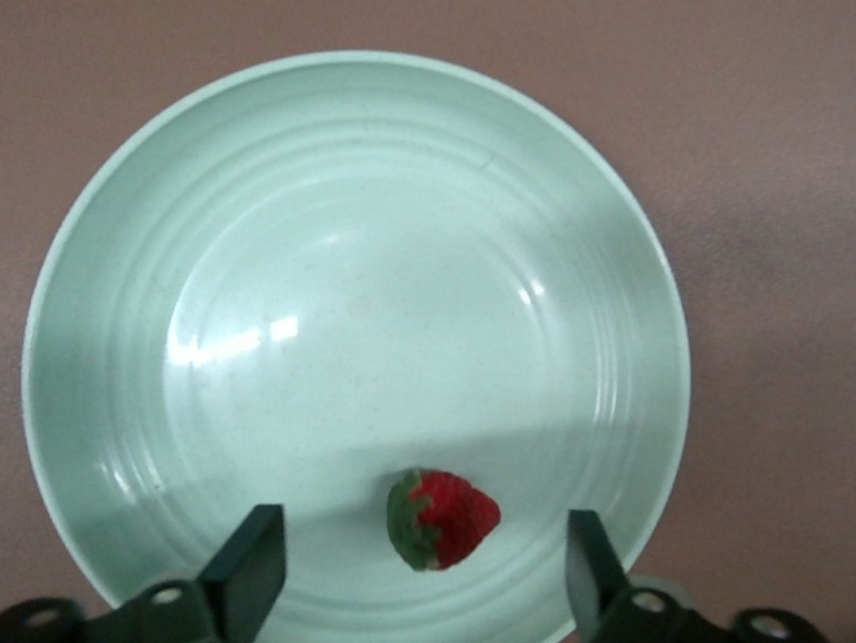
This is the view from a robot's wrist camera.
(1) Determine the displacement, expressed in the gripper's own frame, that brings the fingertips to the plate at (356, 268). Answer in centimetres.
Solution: It's 2.5 centimetres to the left, 7.8 centimetres up and 4.1 centimetres forward in the gripper's frame.
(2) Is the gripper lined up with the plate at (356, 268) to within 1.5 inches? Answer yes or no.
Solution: No
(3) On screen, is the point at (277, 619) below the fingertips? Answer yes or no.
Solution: Yes.
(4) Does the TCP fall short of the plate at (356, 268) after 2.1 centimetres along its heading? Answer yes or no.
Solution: Yes
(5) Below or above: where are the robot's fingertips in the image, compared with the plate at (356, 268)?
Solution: In the image, the robot's fingertips are below the plate at (356, 268).
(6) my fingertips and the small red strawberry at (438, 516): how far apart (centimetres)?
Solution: That's about 1.7 centimetres.
